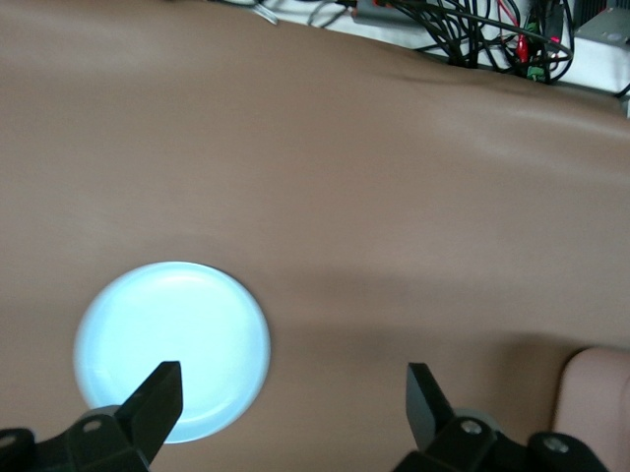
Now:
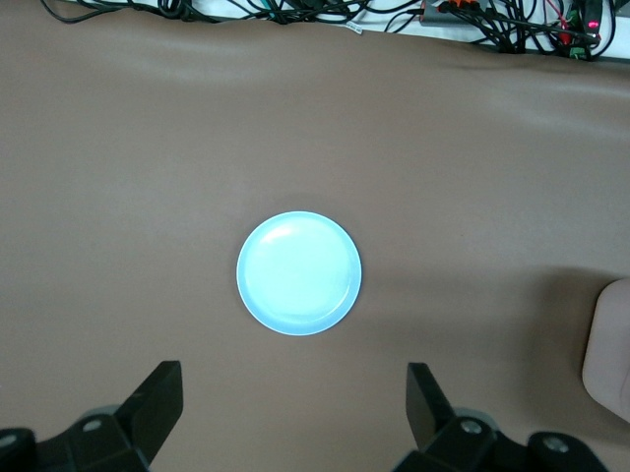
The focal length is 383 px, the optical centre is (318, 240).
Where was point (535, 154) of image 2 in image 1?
[492, 192]
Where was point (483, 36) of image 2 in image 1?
[430, 42]
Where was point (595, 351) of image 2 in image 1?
hidden
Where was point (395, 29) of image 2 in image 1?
[321, 22]
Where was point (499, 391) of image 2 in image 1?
out of view
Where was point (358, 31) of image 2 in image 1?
[273, 21]
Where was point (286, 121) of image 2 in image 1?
[168, 133]
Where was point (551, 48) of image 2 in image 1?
[507, 66]
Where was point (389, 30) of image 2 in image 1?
[314, 24]
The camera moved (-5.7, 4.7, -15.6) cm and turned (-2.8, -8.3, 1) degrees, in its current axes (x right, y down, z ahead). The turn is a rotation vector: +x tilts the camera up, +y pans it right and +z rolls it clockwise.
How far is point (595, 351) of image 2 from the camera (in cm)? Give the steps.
In image 1: hidden, so can't triangulate
Depth ≈ 55.9 cm
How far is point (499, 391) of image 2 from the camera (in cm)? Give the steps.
In image 1: out of view, so can't triangulate
Depth ≈ 58.8 cm
